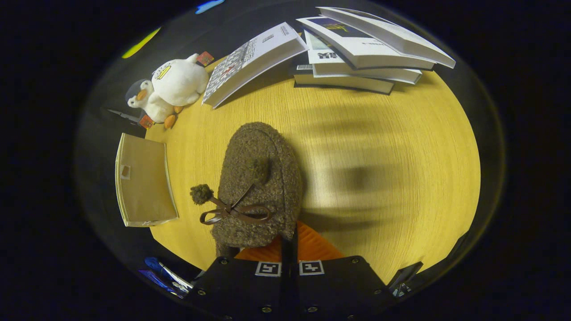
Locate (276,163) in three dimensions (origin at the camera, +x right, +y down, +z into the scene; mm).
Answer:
(-12, -3, 128)

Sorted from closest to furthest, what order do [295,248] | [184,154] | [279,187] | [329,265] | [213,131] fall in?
1. [329,265]
2. [295,248]
3. [279,187]
4. [213,131]
5. [184,154]

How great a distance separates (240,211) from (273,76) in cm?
28.2

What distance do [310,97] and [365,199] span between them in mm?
197

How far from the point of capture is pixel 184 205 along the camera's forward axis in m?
0.287

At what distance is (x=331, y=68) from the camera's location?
14.6 centimetres

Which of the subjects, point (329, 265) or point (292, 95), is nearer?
point (329, 265)

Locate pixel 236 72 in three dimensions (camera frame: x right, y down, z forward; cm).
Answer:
(-8.9, -18.0, 18.2)

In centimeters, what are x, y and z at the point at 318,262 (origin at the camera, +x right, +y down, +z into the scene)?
(1.7, 6.4, 6.7)

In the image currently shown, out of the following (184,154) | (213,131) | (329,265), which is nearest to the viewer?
(329,265)

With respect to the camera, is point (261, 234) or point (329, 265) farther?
point (261, 234)

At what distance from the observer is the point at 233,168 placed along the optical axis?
134 millimetres

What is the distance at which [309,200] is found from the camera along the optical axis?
0.199 metres

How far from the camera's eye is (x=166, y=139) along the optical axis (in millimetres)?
354

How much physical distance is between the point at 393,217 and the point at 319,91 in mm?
251

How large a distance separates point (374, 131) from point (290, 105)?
141mm

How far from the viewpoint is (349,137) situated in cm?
19.0

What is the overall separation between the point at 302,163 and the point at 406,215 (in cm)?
18.3

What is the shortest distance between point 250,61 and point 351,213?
0.991ft

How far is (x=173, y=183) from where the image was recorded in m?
0.310

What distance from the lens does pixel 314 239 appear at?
0.103 metres

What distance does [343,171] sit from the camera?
188 mm

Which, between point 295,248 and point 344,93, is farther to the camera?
point 344,93
